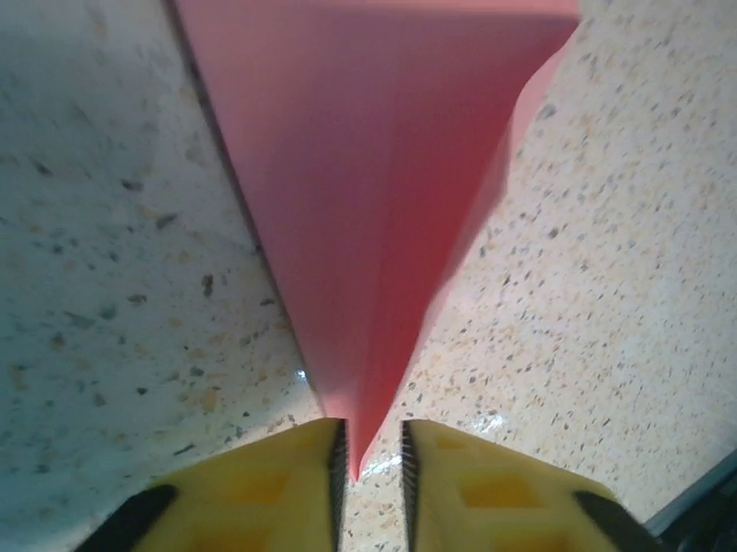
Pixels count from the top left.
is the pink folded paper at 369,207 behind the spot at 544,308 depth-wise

No.

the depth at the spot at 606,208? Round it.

Approx. 0.15 m.

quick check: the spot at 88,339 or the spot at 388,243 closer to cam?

The spot at 88,339.

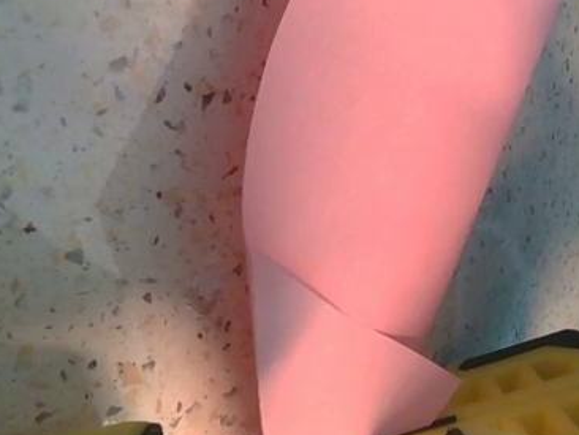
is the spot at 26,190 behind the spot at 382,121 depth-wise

No.

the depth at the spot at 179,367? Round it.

Approx. 0.11 m.

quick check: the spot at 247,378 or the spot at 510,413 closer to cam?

The spot at 247,378.

